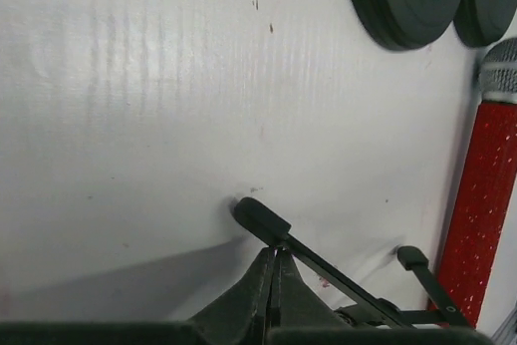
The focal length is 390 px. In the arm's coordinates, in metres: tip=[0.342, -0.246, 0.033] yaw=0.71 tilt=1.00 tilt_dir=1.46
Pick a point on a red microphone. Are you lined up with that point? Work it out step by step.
Red microphone: pixel (514, 78)
Spot straight below the gripper: (247, 249)
Gap right in the image ≈ 0.222 m
Gap up in the image ≈ 0.074 m
Image right, in the arm's axes = (cos(yaw), sin(yaw)) = (cos(0.71), sin(0.71)) = (0.758, 0.652)
Image up, in the arm's axes = (-sin(yaw), cos(yaw)) = (-0.652, 0.758)
Move = gap right · image right + gap up · image up = 0.222 · (0.758, 0.652) + 0.074 · (-0.652, 0.758) = (0.120, 0.201) m
New position = tip + move = (0.342, -0.246) + (0.120, 0.201) = (0.462, -0.045) m
Distance to move = √(0.120² + 0.201²) = 0.234 m
Lined up (within 0.02 m)? 0.234 ≥ 0.02, so no
